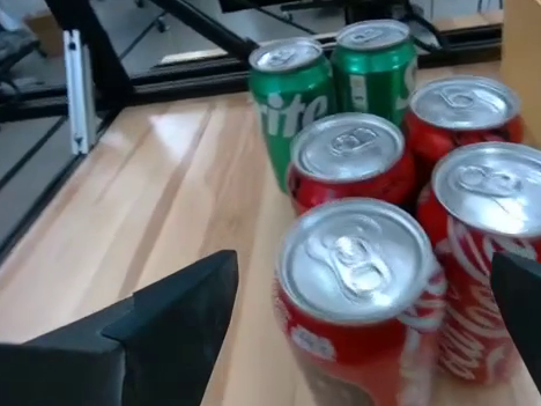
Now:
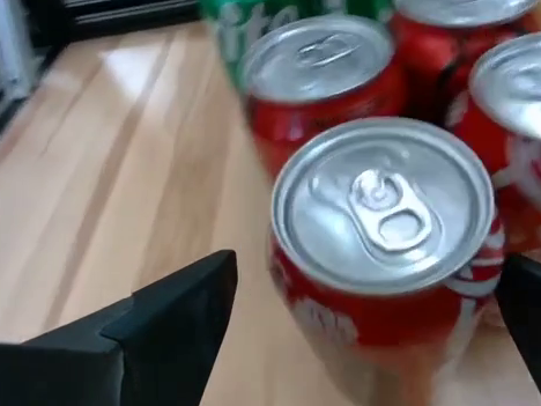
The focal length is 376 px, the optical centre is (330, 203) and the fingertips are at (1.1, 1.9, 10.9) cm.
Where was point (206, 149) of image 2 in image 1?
[241, 207]
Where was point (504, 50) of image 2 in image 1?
[460, 154]
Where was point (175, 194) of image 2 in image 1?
[212, 245]
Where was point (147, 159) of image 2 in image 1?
[189, 212]
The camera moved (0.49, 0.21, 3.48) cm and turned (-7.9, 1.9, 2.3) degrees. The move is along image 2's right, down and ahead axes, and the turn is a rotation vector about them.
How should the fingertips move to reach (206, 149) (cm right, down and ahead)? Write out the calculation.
Match in image 1: (241, 207)
Lens distortion: small
Corrected for the turn = (241, 207) rotated by (7.9, -1.9, -2.3) degrees = (226, 159)
Disparity in x = 226 - 206 = 20 px
Pixels from centre = 226 - 330 = -104 px
Depth = (focal length · move right - pixels from centre · move ahead) / disparity = (376 · 0.49 - (-104) · 3.48) / 20 = (184.24 - (-361.92)) / 20 = 546.16 / 20 = 27.3 cm
Right of the camera = (x - centre x) · depth / focal length = (206 - 330) · 27.3 / 376 = -9.0 cm
Down from the camera = (y - centre y) · depth / focal length = (149 - 203) · 27.3 / 376 = -3.9 cm
From the fingertips = (right, down, depth) - fingertips = (-9.0, -3.9, 27.3) - (1.1, 1.9, 10.9) = (-10.1, -5.8, 16.4) cm
Would the fingertips close on that exact spot? no
